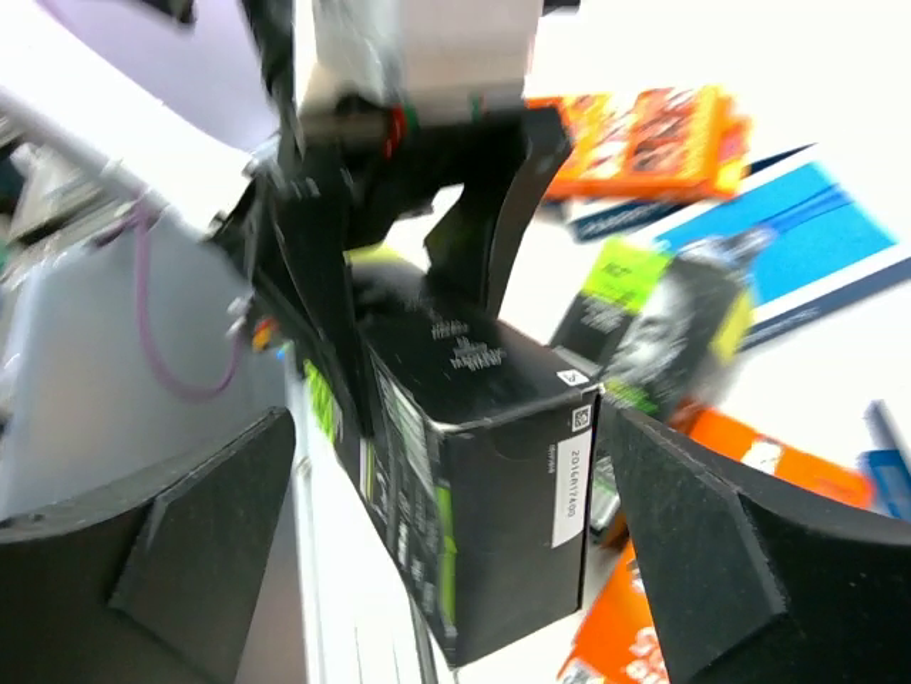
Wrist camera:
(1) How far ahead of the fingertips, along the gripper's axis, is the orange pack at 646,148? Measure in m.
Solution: 0.312 m
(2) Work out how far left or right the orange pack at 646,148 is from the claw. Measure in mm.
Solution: Right by 155 mm
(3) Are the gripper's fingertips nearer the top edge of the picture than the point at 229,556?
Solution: Yes
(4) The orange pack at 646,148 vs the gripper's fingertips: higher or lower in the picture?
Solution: Higher
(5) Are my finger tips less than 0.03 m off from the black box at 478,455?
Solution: Yes
